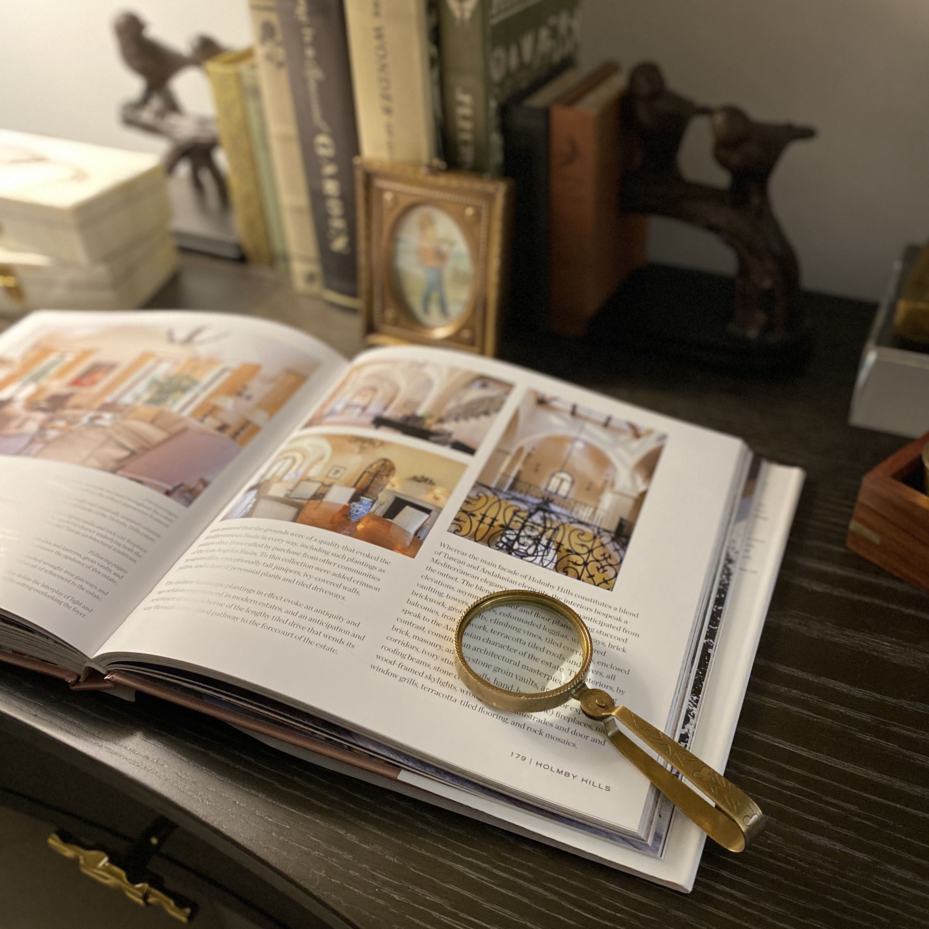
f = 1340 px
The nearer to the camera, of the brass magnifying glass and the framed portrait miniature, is the brass magnifying glass.
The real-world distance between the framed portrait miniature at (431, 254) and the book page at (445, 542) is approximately 9 inches.
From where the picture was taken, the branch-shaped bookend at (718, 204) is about 30 inches away.
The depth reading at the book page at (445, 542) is 25 inches.
